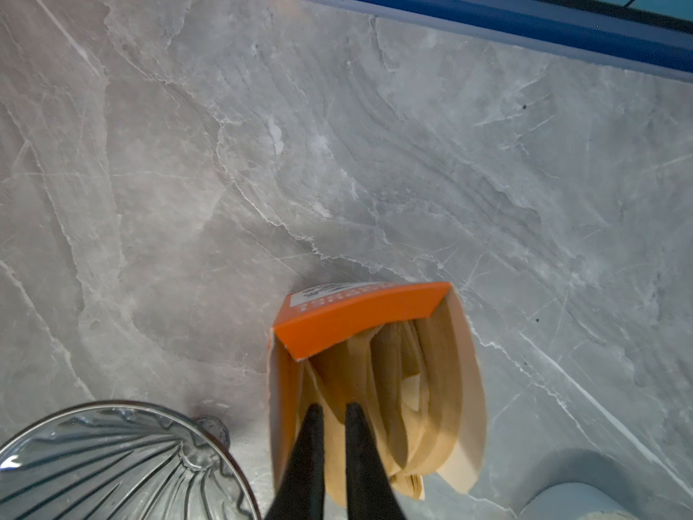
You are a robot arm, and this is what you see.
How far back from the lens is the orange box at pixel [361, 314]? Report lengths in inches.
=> About 3.3 in.
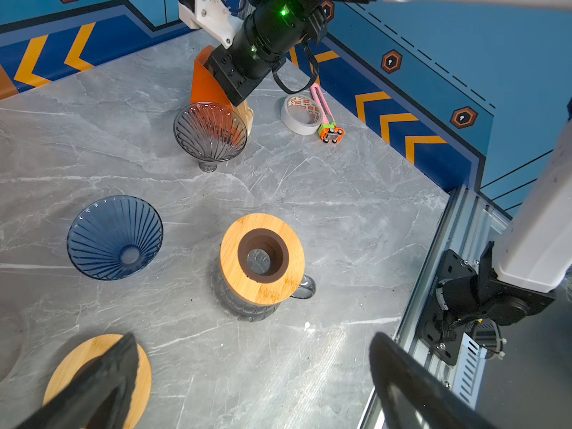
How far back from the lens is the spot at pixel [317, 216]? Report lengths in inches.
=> About 18.2 in.
